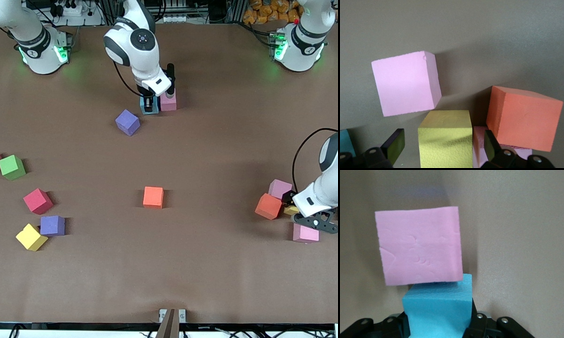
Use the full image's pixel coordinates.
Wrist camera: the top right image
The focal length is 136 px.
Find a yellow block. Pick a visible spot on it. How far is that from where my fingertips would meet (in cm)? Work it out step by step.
Where the fingertips would meet: pixel (444, 136), depth ≈ 16.4 cm
Yellow block: pixel (445, 138), depth ≈ 15.0 cm
Ahead = object depth - fingertip depth = 15.0 - 16.4 = -1.4 cm
Right of the fingertips ≈ 0.2 cm
Down from the fingertips ≈ -0.4 cm
Total distance = √(ahead² + right² + down²) = √((-1.4)² + 0.2² + (-0.4)²) = 1.5 cm
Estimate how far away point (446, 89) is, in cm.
20.7
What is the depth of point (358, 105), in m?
0.215
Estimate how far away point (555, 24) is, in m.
0.189
